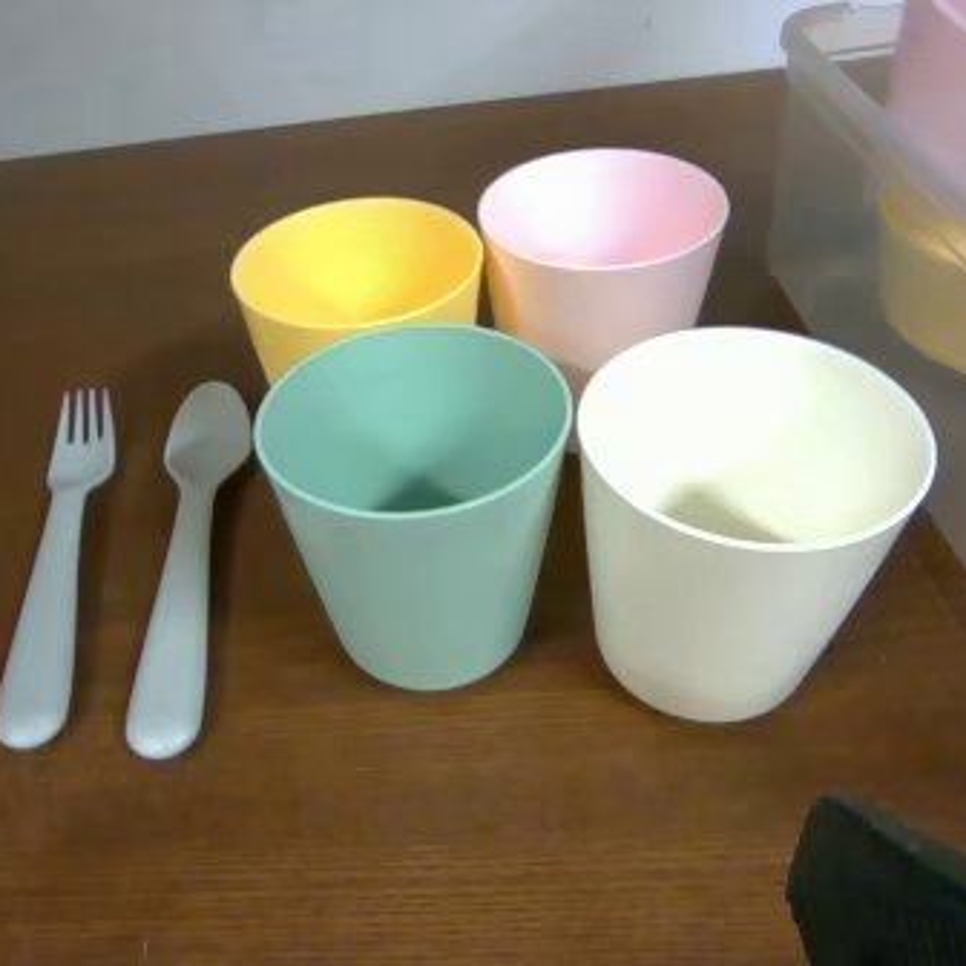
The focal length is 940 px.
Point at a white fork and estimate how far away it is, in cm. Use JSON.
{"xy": [33, 688], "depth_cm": 28.4}
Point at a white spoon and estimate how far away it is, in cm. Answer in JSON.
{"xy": [205, 447], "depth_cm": 35.2}
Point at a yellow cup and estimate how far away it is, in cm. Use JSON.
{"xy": [366, 263], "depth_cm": 31.9}
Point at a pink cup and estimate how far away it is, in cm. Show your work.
Location: (602, 219)
Opposite edges: (496, 311), (712, 179)
Span in the image = sqrt((712 - 496)^2 + (311 - 179)^2) = 253 px
Actual span: about 7.9 cm
Depth = focal length * actual span / span in the image = 940 * 7.9 / 253 = 29.4 cm
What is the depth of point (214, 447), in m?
0.352
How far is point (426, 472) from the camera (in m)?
0.287
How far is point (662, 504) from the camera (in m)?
0.268
